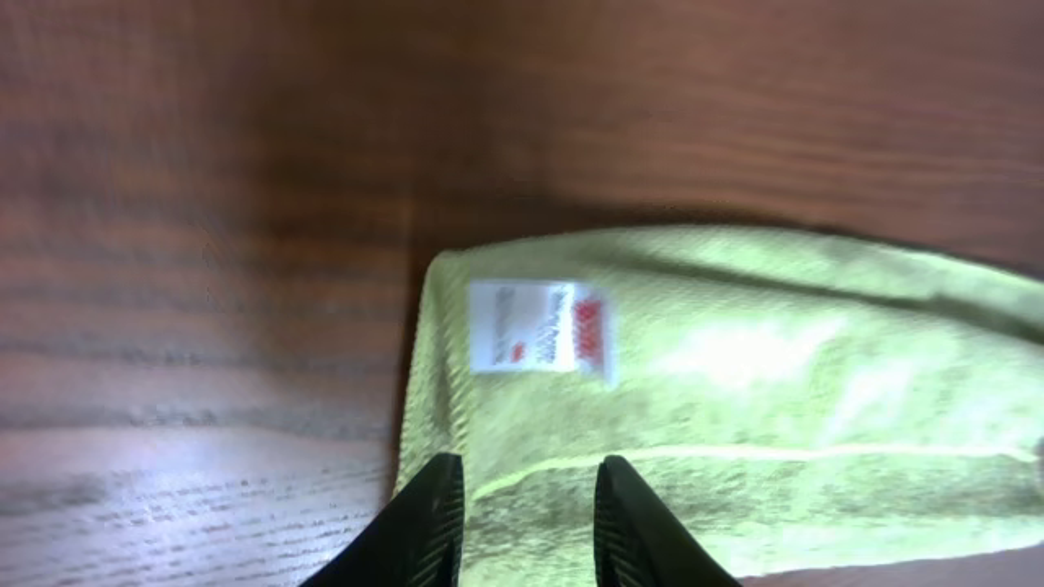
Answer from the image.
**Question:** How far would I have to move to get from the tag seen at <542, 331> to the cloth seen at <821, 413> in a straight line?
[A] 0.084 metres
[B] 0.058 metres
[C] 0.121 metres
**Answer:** C

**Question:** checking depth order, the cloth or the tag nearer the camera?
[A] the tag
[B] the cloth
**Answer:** A

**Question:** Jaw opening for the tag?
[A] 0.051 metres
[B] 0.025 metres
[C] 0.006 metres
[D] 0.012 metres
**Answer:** B

